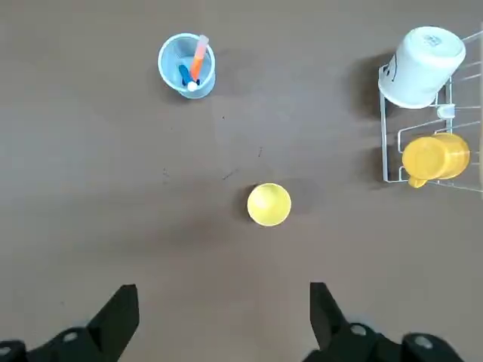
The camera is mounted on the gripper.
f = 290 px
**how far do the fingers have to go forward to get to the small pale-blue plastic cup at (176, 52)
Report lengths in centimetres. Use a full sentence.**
The remaining forward travel before the fingers are even with the small pale-blue plastic cup at (176, 52) is 36.5 cm.

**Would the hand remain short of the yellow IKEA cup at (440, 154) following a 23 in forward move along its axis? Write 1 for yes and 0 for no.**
0

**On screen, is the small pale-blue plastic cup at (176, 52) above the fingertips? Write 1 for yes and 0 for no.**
1.

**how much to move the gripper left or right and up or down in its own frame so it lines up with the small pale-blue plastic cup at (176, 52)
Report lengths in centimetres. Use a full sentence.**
The alignment correction needed for the small pale-blue plastic cup at (176, 52) in gripper coordinates is 10.3 cm left and 23.4 cm up.

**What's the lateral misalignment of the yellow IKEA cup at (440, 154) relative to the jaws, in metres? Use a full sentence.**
With respect to the gripper tips, the lateral displacement of the yellow IKEA cup at (440, 154) is 0.295 m right.

